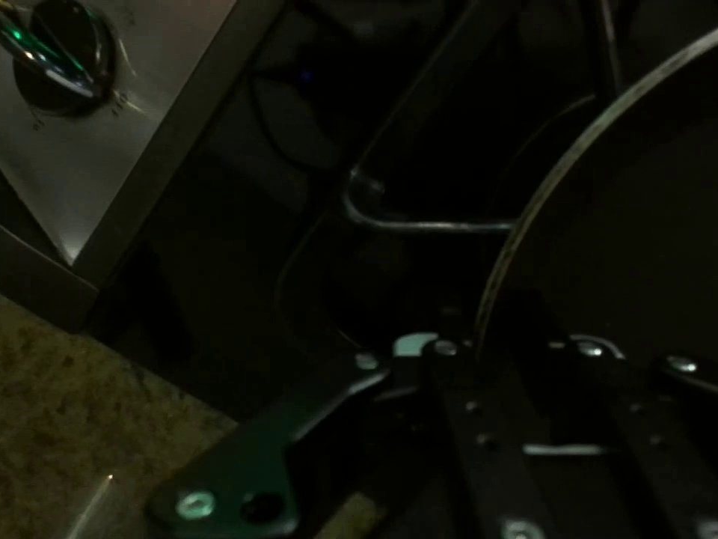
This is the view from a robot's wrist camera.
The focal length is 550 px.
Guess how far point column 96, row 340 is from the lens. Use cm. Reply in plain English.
The camera is separated from point column 96, row 340 by 24.5 centimeters.
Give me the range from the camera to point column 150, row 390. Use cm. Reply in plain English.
Measured from the camera, point column 150, row 390 is 25.8 centimeters away.
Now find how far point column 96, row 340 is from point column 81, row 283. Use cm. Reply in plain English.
The estimated distance from point column 96, row 340 to point column 81, row 283 is 2.9 centimeters.
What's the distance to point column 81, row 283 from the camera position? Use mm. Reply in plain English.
The distance between the lens and point column 81, row 283 is 232 millimeters.
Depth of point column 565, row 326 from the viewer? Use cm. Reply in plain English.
Seen from the camera, point column 565, row 326 lies at a depth of 16.6 centimeters.
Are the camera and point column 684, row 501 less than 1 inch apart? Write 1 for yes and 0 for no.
0
